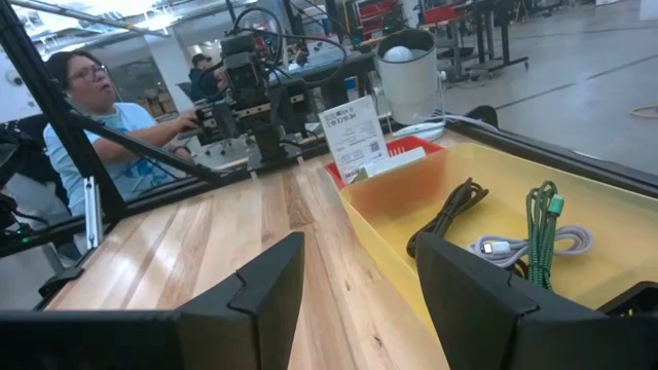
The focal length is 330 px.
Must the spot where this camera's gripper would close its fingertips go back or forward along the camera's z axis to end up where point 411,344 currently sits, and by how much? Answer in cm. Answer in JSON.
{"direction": "forward", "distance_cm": 15.9}

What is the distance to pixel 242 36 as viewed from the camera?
55.4cm

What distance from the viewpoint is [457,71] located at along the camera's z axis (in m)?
4.290

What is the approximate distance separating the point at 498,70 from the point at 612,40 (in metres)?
1.067

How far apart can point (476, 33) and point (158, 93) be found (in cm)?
412.3

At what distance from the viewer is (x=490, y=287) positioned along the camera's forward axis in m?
0.068

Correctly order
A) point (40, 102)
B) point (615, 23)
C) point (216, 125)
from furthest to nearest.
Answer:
point (615, 23) → point (40, 102) → point (216, 125)

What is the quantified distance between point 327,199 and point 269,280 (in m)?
0.473

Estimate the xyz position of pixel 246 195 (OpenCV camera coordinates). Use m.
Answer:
(-0.165, 0.017, 0.652)

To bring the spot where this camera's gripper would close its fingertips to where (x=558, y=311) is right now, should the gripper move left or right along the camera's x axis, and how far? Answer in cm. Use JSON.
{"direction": "right", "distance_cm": 3.0}

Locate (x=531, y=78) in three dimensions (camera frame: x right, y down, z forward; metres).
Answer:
(2.080, -1.124, 3.430)

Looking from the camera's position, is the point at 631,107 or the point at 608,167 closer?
the point at 608,167

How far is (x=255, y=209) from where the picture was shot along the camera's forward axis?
585 millimetres

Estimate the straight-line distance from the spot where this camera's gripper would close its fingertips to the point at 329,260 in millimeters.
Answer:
295

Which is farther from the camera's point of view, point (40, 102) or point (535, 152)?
point (40, 102)

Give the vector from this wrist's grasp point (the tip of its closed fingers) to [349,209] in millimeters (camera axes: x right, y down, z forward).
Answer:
(10, 6, 259)

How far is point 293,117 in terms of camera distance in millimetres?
570

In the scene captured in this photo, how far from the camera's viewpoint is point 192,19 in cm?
390.4

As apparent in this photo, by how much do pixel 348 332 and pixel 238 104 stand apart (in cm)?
40.3

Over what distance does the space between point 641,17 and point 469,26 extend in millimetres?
1759

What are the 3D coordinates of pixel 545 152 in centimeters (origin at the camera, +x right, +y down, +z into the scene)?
(29.5, -4.7, 45.5)

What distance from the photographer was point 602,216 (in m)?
0.283

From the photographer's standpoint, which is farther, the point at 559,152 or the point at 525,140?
the point at 525,140

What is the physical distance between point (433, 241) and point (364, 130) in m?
0.419

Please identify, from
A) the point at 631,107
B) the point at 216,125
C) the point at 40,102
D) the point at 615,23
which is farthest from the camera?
the point at 615,23

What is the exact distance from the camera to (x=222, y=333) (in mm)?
45

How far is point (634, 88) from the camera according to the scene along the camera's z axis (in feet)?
8.831
